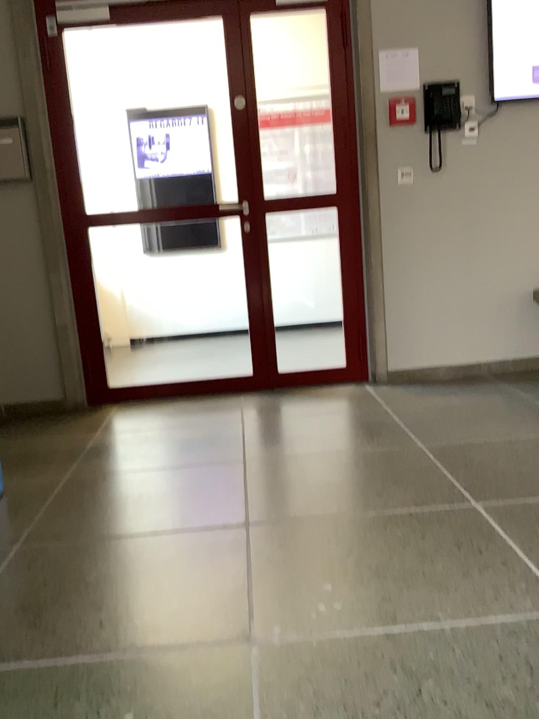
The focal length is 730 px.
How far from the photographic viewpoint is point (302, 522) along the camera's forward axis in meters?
2.27

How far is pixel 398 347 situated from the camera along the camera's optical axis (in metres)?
4.29

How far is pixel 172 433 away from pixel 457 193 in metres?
2.10

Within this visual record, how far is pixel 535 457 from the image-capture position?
272 cm

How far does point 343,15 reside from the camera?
3.93 m

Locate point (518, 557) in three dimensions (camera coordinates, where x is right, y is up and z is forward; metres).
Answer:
(0.65, -0.52, 1.92)

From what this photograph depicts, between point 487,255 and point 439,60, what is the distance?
1093 millimetres

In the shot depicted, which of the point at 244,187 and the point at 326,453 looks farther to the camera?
the point at 244,187

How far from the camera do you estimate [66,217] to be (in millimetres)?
4130

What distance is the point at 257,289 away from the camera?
4.20 metres

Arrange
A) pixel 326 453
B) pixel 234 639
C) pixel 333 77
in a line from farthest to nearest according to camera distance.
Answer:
pixel 333 77
pixel 326 453
pixel 234 639

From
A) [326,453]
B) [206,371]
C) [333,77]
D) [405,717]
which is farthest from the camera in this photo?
[206,371]

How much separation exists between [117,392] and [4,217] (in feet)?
3.78

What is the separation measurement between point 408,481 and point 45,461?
1.58 m

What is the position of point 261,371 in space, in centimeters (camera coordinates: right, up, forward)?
(-5, -7, 426)

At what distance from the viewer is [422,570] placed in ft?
6.20

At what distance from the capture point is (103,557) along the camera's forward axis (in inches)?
83.2

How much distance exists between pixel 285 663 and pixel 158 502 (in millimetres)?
1101

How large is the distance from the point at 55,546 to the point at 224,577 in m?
0.60

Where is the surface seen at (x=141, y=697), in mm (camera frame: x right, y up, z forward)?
(-255, -674, 1442)

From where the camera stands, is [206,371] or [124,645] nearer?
[124,645]

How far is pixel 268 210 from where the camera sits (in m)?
4.15

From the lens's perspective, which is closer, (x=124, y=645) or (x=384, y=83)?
(x=124, y=645)
